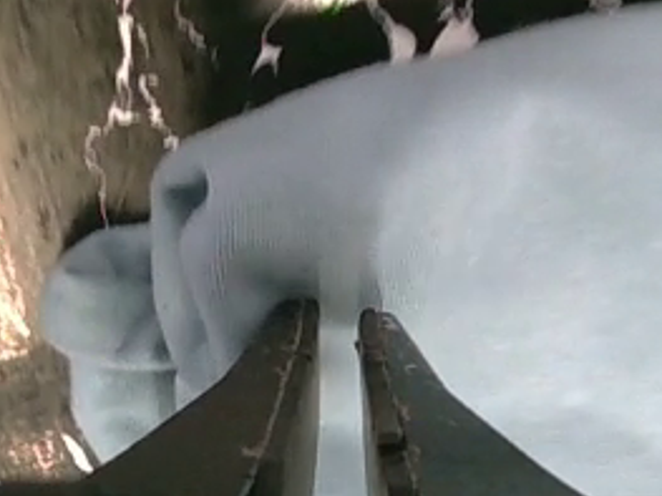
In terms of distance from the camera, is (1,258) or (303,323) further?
(1,258)

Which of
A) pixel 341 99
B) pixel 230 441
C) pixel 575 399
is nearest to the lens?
pixel 230 441

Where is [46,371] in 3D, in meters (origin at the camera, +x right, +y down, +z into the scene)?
(-0.054, 0.023, 0.189)

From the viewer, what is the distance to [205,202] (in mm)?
150

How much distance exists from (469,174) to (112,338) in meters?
0.069

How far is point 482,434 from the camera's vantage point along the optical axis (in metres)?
0.094

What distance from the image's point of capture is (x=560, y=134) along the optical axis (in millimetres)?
160

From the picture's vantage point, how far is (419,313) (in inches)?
6.41

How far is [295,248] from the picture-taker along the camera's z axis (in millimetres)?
152

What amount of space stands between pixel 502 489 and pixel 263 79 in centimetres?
10.9

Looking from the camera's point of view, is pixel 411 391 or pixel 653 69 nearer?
pixel 411 391

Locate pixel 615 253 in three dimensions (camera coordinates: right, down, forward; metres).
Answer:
(0.049, 0.001, 0.167)

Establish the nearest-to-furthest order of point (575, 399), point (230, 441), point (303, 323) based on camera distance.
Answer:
point (230, 441) → point (303, 323) → point (575, 399)

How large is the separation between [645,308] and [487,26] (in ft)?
0.189

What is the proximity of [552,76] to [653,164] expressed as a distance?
2.3cm

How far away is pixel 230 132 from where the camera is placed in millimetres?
154

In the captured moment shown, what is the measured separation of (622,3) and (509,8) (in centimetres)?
2.2

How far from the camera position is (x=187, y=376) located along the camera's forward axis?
162 mm

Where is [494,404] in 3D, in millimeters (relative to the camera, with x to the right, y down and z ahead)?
(29, 27, 174)

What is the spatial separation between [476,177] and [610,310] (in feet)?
0.117

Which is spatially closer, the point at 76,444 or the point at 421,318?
the point at 421,318

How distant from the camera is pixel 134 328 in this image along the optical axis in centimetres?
17.3

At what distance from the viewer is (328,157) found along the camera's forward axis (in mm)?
153
